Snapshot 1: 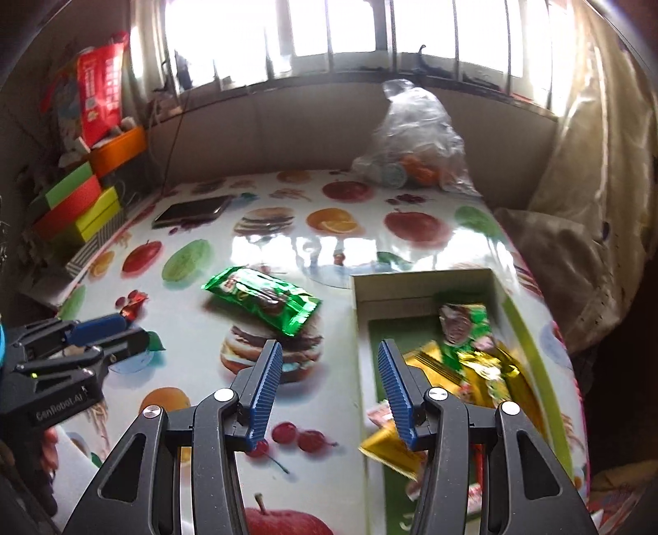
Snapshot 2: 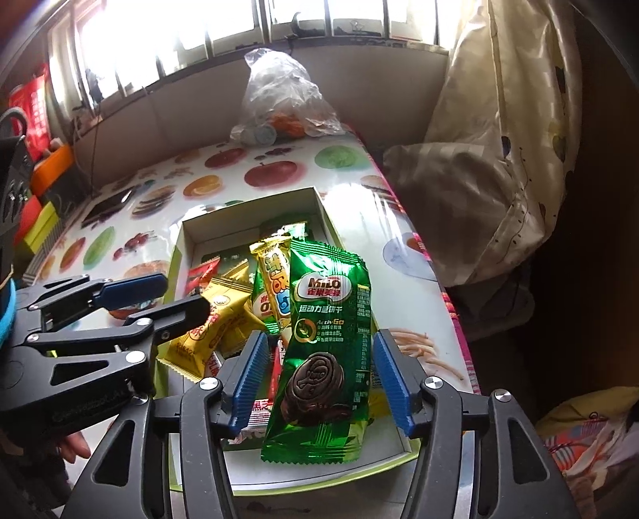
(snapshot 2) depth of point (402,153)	52.1 cm.
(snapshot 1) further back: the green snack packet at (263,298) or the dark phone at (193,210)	The dark phone.
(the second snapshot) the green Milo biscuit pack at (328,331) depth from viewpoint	12.1 cm.
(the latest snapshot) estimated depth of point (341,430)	10.4 cm.
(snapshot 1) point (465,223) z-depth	33.3 cm.
